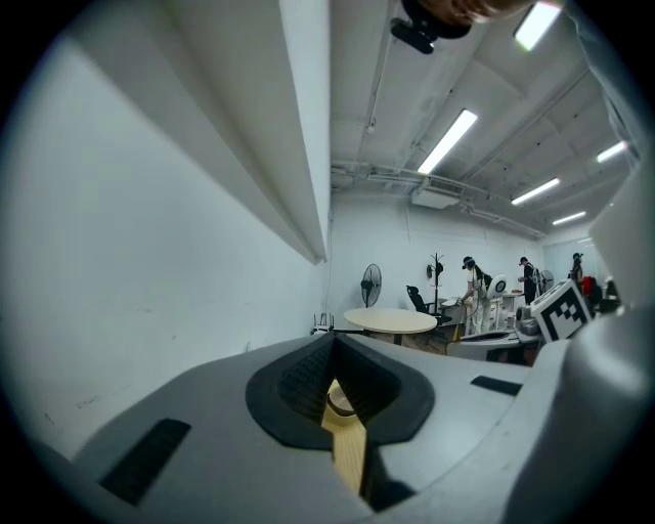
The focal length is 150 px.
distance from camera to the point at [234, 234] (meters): 0.35
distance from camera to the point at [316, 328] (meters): 2.16
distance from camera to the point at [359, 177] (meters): 2.86
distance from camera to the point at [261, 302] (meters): 0.53
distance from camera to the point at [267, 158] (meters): 0.38
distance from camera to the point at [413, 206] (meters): 3.32
